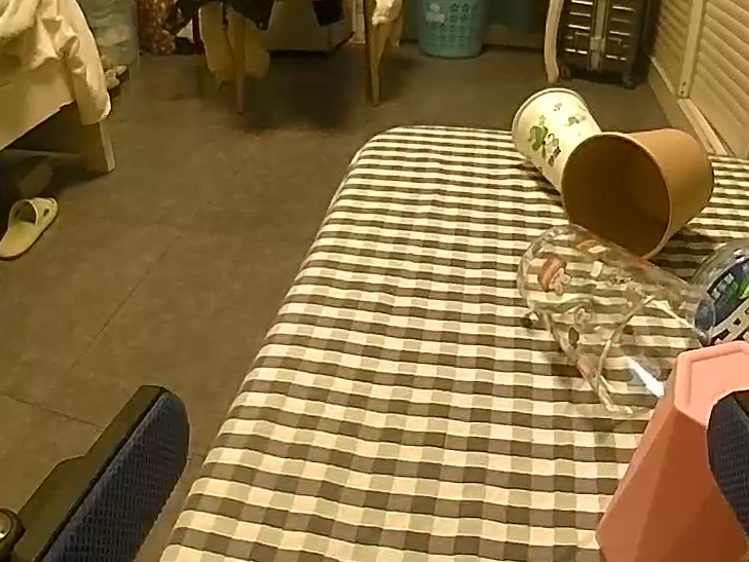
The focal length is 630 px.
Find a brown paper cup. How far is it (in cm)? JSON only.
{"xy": [633, 189], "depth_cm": 45.0}
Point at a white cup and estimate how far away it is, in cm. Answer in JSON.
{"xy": [548, 128], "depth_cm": 49.0}
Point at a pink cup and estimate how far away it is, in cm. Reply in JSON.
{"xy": [673, 541], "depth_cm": 18.6}
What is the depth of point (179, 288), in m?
1.19
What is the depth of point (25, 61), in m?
1.17
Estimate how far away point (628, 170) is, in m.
0.44
